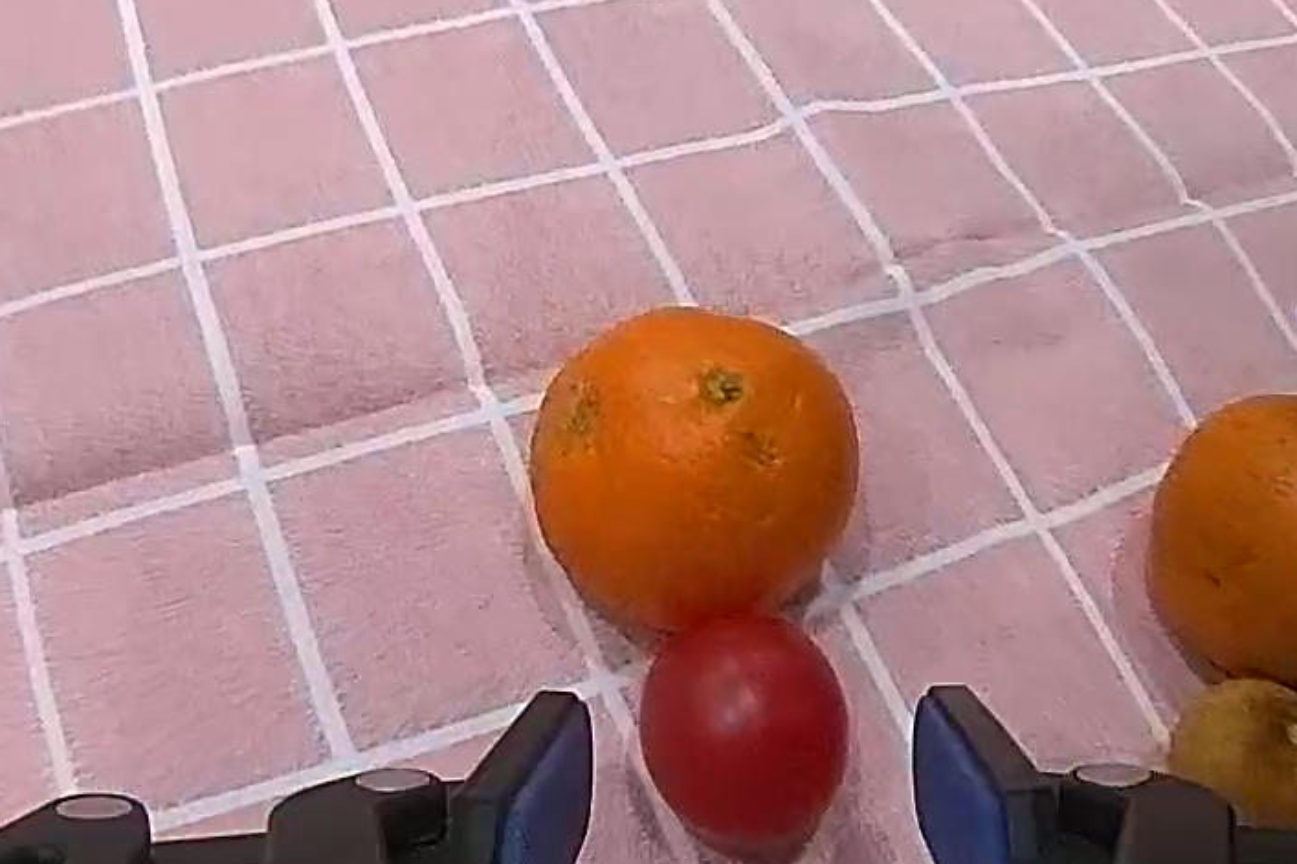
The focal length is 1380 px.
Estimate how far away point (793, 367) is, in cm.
18.8
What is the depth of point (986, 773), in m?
0.120
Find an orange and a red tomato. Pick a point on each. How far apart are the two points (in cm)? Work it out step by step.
Orange: at (694, 461), depth ≈ 17.7 cm
Red tomato: at (745, 732), depth ≈ 17.0 cm
Difference across the image ≈ 3.5 cm
Depth difference = 17.7 - 17.0 = 0.7 cm
Distance = √(difference across the image² + depth difference²) = √(3.5² + 0.7²) = 3.6 cm
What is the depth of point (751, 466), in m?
0.178
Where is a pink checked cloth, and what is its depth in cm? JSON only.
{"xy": [195, 54], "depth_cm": 24.5}
